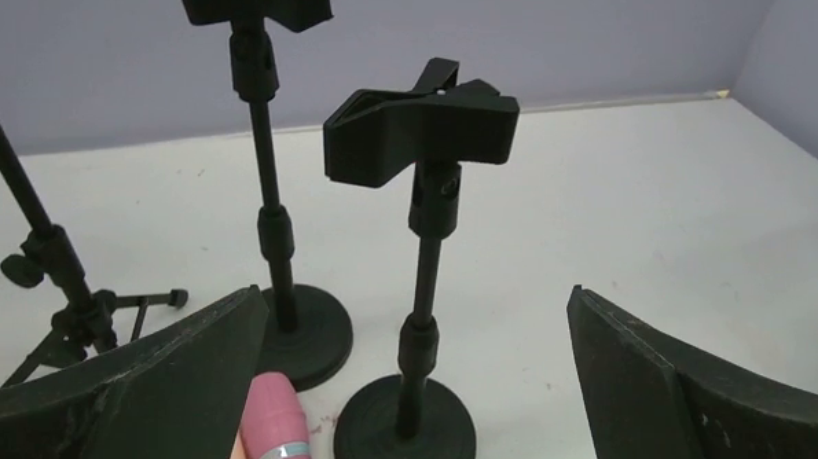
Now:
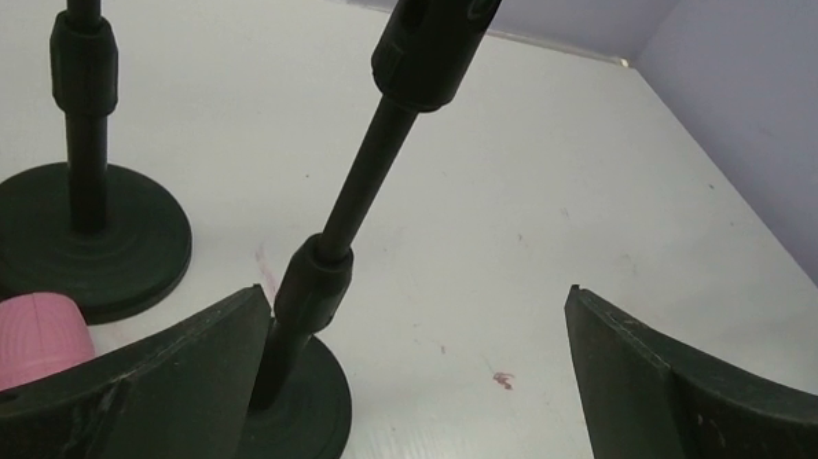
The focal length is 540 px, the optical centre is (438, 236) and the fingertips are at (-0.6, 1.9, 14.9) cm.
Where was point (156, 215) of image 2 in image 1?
[327, 313]
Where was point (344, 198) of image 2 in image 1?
[419, 290]
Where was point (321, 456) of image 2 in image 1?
out of view
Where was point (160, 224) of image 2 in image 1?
[330, 319]
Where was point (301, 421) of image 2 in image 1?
[437, 445]
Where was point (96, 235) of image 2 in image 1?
[294, 332]
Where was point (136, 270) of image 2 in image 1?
[320, 352]
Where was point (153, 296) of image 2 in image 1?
[331, 369]
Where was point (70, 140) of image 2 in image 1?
[272, 276]
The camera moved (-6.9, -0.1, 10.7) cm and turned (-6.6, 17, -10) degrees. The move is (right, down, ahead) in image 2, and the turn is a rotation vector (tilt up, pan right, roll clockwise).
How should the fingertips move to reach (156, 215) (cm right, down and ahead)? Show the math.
Same point in image 1: (327, 313)
Lens distortion: small, but the shift is too small to rely on once the turn is undone
Estimated depth ≈ 33.0 cm
Right of the camera ≈ -17.4 cm
Down from the camera ≈ -1.3 cm
From the fingertips = (right, down, depth) − fingertips = (-17.4, -1.3, 33.0) − (-0.6, 1.9, 14.9) = (-16.8, -3.2, 18.1) cm
Between the fingers? no
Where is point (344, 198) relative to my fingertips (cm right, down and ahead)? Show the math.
Same point in image 1: (419, 290)
Lens distortion: small
Without the rotation = (419, 290) rotated by (6.6, -17, 10) degrees = (249, 210)
Parallax in x = 249 − 344 = -95 px
Pixels from centre = 249 − 438 = -189 px
Depth = (focal length × move right − pixels from centre × move ahead) / parallax = (540 × (-6.9) − (-189) × 10.7) / (-95) = (-3726 − (-2022.3)) / (-95) = -1703.7 / (-95) = 17.9 cm
Right of the camera = (x − centre x) × depth / focal length = (344 − 438) × 17.9 / 540 = -3.1 cm
Down from the camera = (y − centre y) × depth / focal length = (198 − 236) × 17.9 / 540 = -1.3 cm
From the fingertips = (right, down, depth) − fingertips = (-3.1, -1.3, 17.9) − (-0.6, 1.9, 14.9) = (-2.5, -3.2, 3.0) cm
Between the fingers? no
